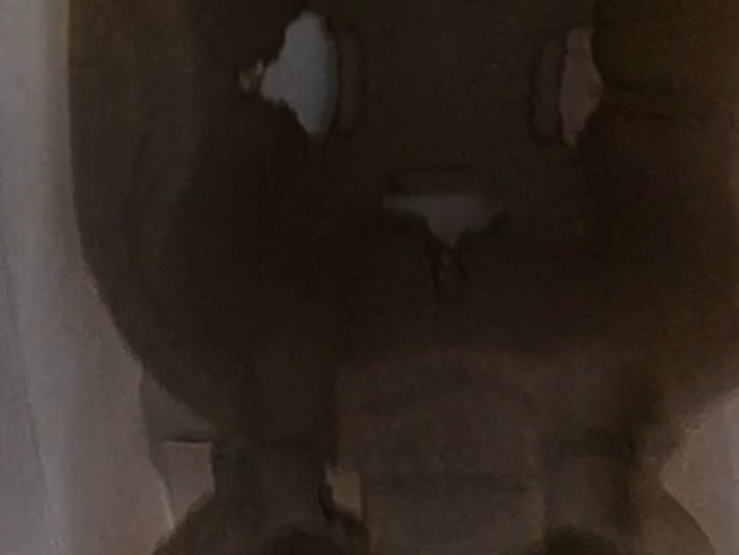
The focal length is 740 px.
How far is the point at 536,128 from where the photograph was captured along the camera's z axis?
0.394ft

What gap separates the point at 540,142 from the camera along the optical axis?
0.121 meters

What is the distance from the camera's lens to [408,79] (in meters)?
0.119

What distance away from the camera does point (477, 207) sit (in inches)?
4.87

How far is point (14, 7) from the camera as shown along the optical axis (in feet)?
0.402

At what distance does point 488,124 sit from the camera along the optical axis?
120mm

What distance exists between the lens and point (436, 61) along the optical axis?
0.117 metres

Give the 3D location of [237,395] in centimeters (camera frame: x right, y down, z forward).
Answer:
(-2.1, 1.8, 11.2)

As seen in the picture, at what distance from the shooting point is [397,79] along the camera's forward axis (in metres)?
0.119

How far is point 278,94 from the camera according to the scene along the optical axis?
119mm
